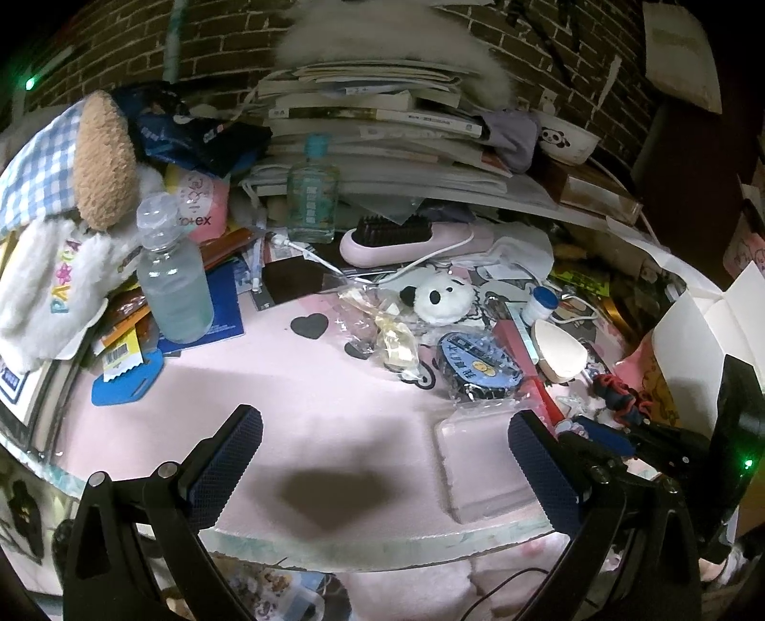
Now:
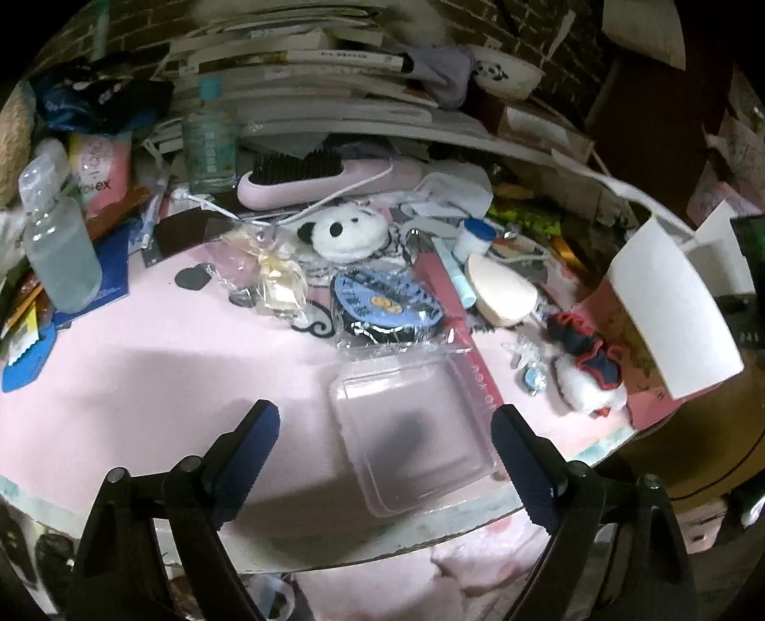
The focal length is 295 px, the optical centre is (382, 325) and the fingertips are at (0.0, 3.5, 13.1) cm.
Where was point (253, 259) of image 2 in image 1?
[369, 318]
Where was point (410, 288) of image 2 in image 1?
[497, 353]
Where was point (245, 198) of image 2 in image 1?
[349, 255]
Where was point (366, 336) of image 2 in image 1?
[473, 394]
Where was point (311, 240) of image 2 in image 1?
[413, 304]
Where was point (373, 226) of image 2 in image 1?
[465, 295]
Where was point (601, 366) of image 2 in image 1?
[633, 419]
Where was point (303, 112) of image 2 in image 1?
[399, 177]
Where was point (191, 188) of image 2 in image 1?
[291, 235]
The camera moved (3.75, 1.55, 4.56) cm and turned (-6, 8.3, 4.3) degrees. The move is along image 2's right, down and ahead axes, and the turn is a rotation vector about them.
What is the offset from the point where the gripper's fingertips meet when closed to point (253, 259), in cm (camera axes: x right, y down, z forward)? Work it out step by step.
In image 1: (369, 318)
Lens distortion: too large to triangulate
Estimated depth ≈ 18.8 cm
Right of the camera ≈ -9.0 cm
Down from the camera ≈ -4.7 cm
Offset = (right, down, depth) - fingertips = (-9.0, -4.7, 18.8) - (0.0, 3.5, 13.1) = (-9.0, -8.2, 5.7) cm
Would the fingertips close on that exact spot? no
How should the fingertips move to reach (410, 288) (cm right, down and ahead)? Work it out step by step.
In image 1: (497, 353)
Lens distortion: too large to triangulate
Estimated depth ≈ 18.0 cm
Right of the camera = (x - centre x) · depth / focal length = (410 - 382) · 18.0 / 295 = 1.7 cm
Down from the camera = (y - centre y) · depth / focal length = (288 - 325) · 18.0 / 295 = -2.3 cm
Offset = (right, down, depth) - fingertips = (1.7, -2.3, 18.0) - (0.0, 3.5, 13.1) = (1.7, -5.8, 4.9) cm
Would the fingertips close on that exact spot? no
